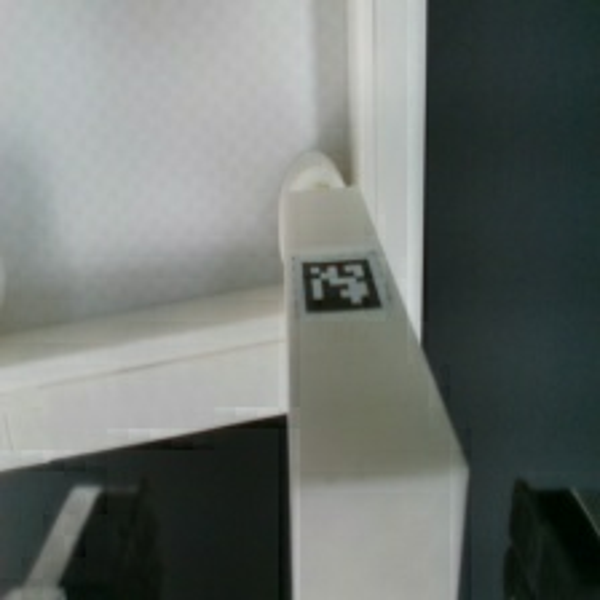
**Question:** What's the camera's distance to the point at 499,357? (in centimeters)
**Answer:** 23.6 centimeters

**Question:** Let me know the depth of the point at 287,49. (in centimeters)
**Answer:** 19.6 centimeters

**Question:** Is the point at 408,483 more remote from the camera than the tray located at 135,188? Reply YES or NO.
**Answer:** NO

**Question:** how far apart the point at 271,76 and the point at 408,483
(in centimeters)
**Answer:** 14.7 centimeters

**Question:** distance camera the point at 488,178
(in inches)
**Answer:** 8.5 inches

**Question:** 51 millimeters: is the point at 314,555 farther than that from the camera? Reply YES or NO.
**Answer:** YES

